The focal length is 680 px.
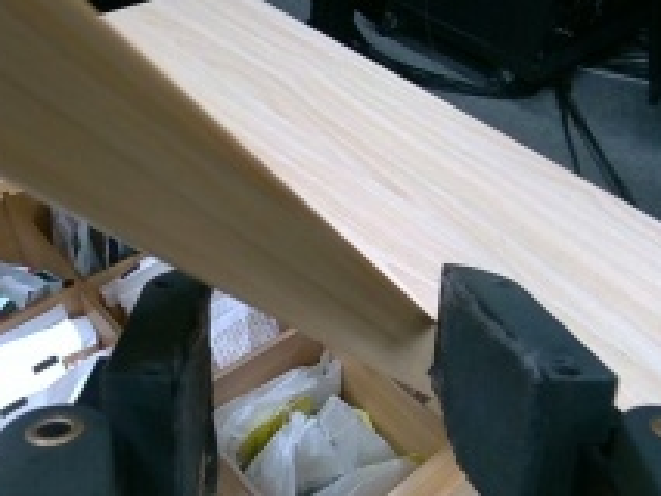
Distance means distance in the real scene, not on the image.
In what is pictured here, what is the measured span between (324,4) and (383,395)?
5.283ft

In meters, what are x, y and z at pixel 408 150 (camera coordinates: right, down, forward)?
(0.053, -0.068, 0.483)

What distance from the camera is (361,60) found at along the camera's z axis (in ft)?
1.881

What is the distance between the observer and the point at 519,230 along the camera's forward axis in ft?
1.416

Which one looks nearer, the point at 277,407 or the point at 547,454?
the point at 547,454

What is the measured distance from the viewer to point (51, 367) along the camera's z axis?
243 mm

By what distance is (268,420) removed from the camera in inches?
9.39

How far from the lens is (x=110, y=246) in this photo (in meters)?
0.274

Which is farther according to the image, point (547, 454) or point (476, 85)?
point (476, 85)

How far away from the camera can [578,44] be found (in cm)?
183.9

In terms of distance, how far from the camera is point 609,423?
71mm

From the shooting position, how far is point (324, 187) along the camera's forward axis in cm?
44.1

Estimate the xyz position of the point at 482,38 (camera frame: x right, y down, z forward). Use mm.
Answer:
(375, -523, 1750)

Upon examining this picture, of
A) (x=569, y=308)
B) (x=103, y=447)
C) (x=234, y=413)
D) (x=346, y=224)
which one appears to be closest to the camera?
(x=103, y=447)

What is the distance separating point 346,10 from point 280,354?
1612 millimetres

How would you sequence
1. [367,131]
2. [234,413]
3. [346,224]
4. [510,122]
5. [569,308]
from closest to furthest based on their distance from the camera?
[234,413]
[569,308]
[346,224]
[367,131]
[510,122]

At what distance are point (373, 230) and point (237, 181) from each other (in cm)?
35.8

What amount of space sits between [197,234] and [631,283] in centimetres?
39.4

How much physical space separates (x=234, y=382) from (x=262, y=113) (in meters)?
0.300

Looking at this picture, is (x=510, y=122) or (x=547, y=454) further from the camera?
(x=510, y=122)

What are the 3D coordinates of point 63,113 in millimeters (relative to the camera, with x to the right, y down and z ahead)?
(-19, -9, 46)

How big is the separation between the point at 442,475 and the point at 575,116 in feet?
5.546

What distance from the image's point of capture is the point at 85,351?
0.828 ft
